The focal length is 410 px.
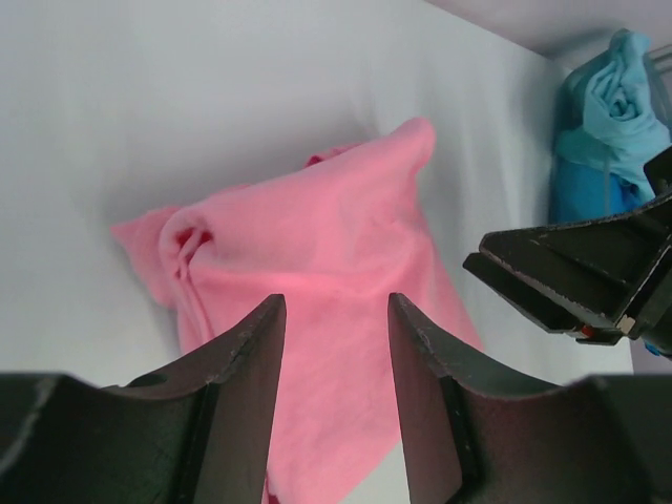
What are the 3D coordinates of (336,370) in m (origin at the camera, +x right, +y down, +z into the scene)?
(-0.002, 0.066, 0.235)

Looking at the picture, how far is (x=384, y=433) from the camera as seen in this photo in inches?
10.21

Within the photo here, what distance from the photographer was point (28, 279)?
183 mm

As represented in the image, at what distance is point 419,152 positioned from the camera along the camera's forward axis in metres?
0.275

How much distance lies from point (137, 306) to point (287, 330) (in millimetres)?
78

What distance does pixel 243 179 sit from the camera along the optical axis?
0.250 meters

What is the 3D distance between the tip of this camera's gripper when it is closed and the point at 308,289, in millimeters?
77

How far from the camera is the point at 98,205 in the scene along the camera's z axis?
0.202 meters

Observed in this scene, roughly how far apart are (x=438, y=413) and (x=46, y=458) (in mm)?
62

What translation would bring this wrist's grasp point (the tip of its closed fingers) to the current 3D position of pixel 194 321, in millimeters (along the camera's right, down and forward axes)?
(-71, 16, 55)

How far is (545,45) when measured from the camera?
0.506 meters

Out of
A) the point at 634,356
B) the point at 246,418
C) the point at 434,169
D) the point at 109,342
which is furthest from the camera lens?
the point at 634,356

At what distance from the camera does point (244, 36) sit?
25.9 centimetres

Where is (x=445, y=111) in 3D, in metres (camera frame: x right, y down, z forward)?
(0.100, -0.135, 0.385)

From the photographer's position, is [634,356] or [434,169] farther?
[634,356]

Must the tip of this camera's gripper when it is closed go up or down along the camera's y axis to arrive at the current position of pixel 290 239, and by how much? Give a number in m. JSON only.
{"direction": "up", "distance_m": 0.026}

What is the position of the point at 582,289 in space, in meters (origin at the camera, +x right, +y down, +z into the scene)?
(0.132, 0.018, 0.222)

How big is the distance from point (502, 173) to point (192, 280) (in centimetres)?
35.7

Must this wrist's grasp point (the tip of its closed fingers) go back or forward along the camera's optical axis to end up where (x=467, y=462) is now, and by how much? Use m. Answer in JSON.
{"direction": "back", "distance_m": 0.087}

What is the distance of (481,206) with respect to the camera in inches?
16.05

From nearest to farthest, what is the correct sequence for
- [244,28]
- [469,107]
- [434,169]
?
[244,28] < [434,169] < [469,107]

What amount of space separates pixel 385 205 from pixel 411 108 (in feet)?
0.422

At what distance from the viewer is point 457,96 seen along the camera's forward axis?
1.305 ft

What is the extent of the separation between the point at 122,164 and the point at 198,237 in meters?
0.060

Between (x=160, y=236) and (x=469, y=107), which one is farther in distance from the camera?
(x=469, y=107)

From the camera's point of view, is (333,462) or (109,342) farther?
(333,462)

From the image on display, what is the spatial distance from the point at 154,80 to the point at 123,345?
143mm
